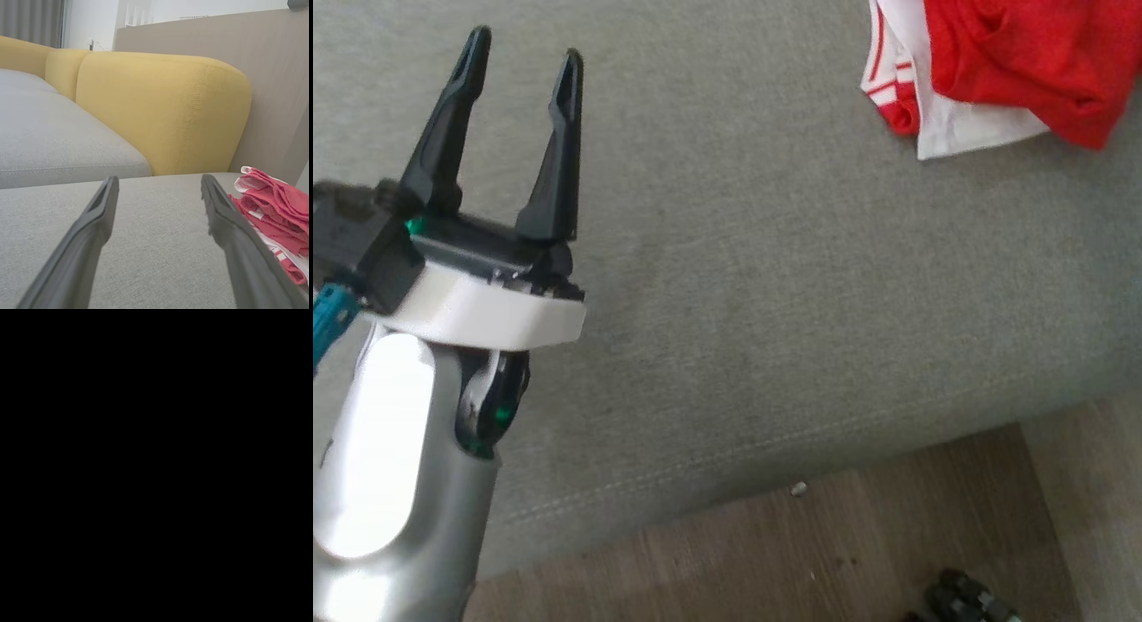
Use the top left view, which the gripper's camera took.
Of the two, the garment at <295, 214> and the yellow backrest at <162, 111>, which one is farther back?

the yellow backrest

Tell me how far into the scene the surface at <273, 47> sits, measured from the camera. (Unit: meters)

about 0.708 meters

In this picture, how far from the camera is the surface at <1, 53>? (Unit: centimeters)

about 212.2 centimeters

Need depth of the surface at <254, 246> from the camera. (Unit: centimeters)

about 6.4 centimeters

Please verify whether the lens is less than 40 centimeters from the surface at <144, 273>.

yes

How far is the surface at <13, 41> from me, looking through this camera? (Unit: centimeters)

about 216.5 centimeters

